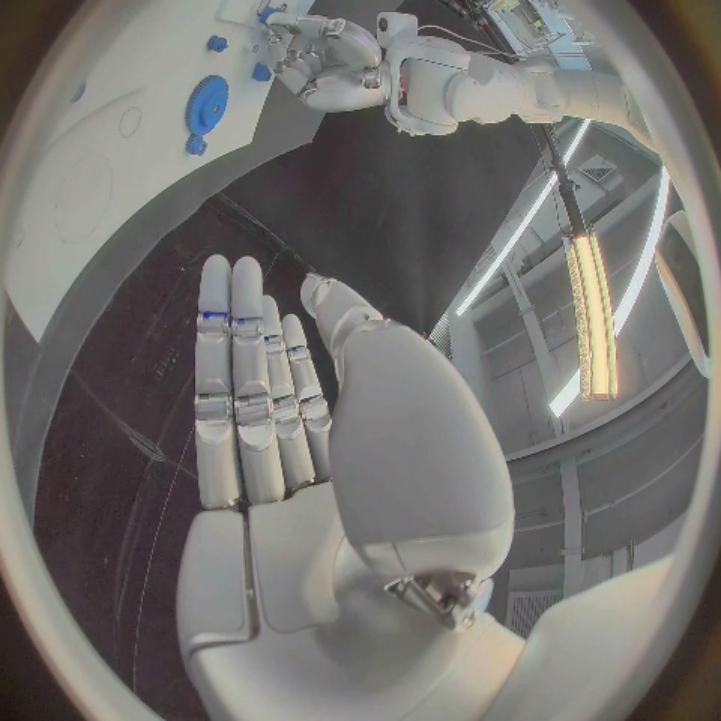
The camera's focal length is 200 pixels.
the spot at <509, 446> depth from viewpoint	2.022 m
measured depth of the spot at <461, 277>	1.122 m
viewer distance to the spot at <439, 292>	1.200 m
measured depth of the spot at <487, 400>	2.362 m
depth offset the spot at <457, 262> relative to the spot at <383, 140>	0.424 m
